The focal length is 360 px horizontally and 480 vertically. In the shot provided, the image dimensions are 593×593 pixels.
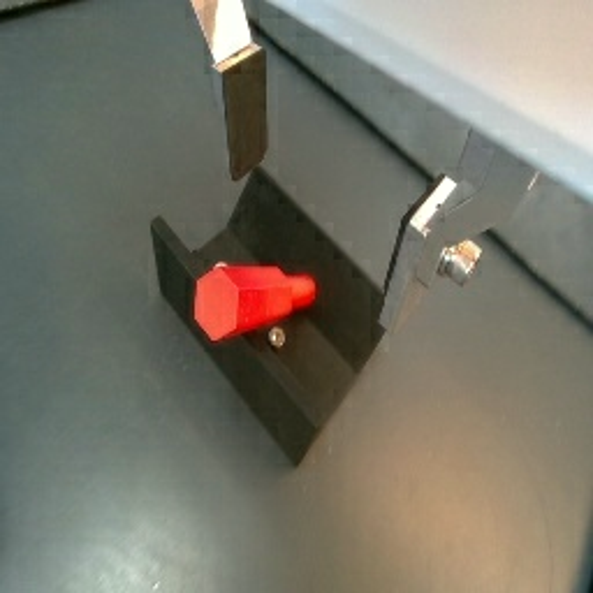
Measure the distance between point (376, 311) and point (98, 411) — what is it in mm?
163

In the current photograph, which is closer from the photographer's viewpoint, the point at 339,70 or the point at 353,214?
the point at 353,214

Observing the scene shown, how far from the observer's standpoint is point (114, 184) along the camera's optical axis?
0.267 m

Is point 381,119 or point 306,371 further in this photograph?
point 381,119

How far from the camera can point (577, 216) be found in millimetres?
286

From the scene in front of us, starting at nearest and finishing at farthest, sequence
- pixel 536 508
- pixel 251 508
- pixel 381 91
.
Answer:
pixel 251 508
pixel 536 508
pixel 381 91

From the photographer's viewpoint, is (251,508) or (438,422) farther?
(438,422)

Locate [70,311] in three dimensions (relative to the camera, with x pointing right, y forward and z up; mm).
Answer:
(-132, 217, -6)

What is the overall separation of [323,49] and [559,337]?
287mm

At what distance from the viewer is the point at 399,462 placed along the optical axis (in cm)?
21.3

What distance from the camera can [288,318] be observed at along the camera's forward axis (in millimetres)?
234

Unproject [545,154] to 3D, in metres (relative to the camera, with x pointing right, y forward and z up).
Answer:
(0.043, 0.060, 0.018)

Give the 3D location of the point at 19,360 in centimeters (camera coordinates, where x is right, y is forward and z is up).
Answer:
(-15.0, 20.0, -2.6)

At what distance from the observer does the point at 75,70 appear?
314 mm

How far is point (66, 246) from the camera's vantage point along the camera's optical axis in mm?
236

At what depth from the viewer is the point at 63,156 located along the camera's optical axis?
0.885 feet

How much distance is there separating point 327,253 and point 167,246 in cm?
9.6

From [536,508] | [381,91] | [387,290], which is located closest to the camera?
[387,290]

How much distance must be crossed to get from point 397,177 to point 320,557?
24.6cm

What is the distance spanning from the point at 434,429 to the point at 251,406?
0.377 ft

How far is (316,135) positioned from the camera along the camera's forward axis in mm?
334

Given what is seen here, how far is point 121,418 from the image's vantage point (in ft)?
0.643

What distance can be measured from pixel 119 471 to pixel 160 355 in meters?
0.053
